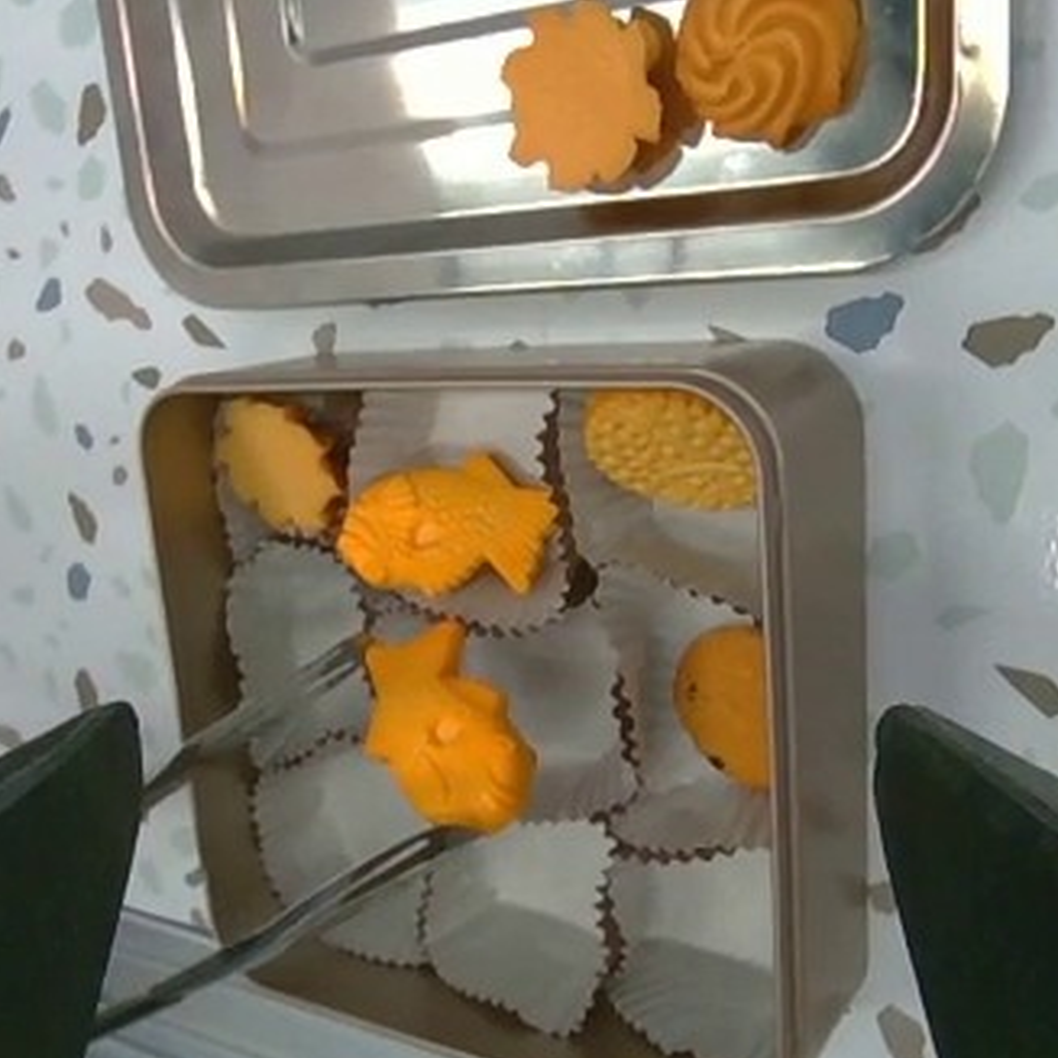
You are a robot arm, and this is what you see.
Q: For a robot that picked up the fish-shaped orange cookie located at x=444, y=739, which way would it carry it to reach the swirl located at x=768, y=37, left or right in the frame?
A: right
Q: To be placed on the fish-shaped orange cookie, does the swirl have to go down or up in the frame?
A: down
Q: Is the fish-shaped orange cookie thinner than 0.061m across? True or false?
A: true
